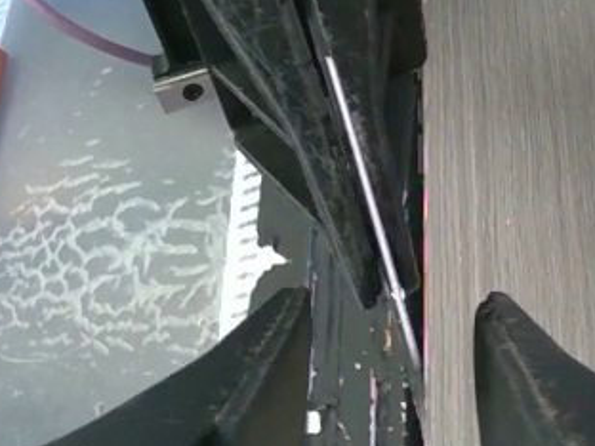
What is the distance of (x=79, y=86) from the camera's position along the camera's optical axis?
694mm

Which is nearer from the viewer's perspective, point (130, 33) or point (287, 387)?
point (287, 387)

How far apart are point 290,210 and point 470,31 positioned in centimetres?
14.2

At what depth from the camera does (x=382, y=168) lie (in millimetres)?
178

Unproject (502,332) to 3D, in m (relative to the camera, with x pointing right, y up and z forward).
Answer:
(0.029, -0.016, 0.115)

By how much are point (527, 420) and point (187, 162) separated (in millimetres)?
487

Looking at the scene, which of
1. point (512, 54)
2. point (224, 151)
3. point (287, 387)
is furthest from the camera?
point (224, 151)

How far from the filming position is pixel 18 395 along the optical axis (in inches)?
23.28

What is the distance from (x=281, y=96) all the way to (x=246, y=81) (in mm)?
32

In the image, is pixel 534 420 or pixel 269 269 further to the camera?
pixel 269 269

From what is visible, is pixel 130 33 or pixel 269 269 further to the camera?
pixel 130 33

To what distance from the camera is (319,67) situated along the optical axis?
0.597 feet

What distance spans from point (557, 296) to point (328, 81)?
8.35 inches

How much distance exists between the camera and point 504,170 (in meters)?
0.395

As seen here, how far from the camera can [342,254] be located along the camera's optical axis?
0.182 metres

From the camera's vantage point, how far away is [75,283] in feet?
1.949

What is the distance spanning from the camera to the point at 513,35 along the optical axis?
16.51 inches

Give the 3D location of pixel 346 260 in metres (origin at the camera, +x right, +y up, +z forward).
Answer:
(0.011, -0.008, 0.181)

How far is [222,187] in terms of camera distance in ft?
1.727

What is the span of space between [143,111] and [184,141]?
6.5 centimetres

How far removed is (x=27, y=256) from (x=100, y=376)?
0.154 m

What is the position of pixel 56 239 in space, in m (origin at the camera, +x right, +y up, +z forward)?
(-0.174, -0.012, 0.632)

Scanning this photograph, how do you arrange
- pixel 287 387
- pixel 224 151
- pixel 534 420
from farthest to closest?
1. pixel 224 151
2. pixel 287 387
3. pixel 534 420
